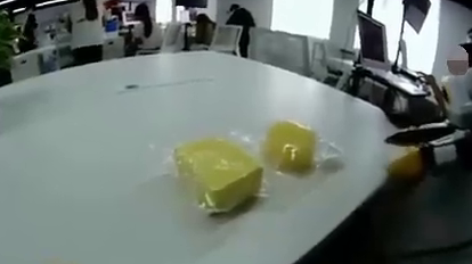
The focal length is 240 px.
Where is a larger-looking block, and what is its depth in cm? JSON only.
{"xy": [218, 172], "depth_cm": 24.8}
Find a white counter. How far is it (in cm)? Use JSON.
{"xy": [53, 171], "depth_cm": 30.1}
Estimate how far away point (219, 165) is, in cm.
25.8
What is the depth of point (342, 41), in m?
3.809
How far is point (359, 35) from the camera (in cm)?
70.0
